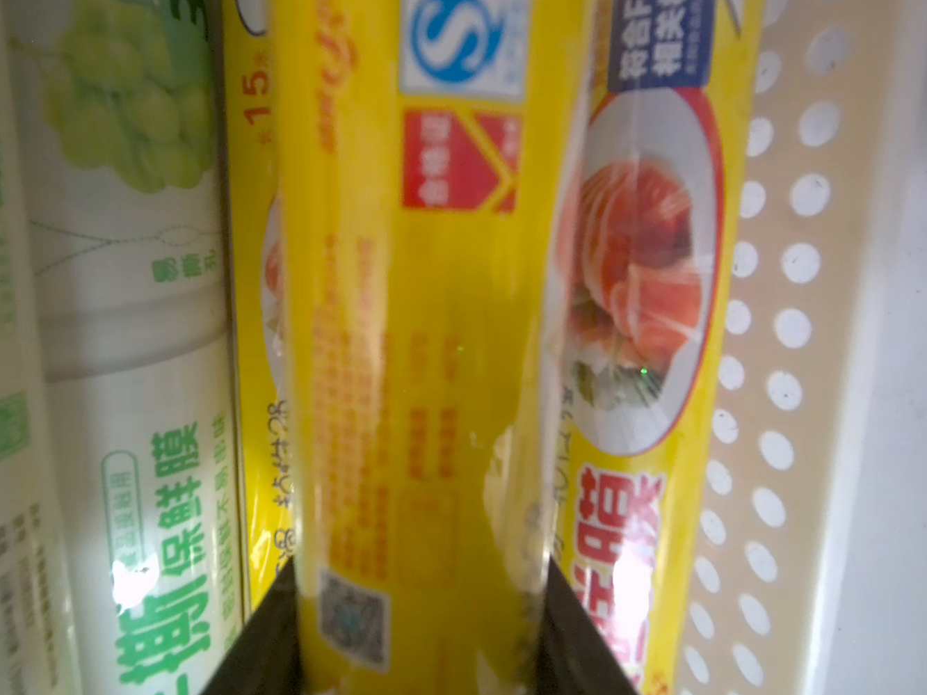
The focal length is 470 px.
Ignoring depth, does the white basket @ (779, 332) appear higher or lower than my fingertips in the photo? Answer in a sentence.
The white basket @ (779, 332) is higher in the photo.
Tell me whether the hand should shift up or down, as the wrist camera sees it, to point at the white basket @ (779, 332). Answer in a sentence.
It's up.
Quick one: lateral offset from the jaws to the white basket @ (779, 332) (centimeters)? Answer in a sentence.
I'd say 9.4 centimetres right.
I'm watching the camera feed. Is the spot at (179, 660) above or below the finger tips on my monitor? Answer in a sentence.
The spot at (179, 660) appears below the finger tips in the picture.
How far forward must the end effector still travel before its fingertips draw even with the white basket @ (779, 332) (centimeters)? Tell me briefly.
Roughly 4.3 centimetres.
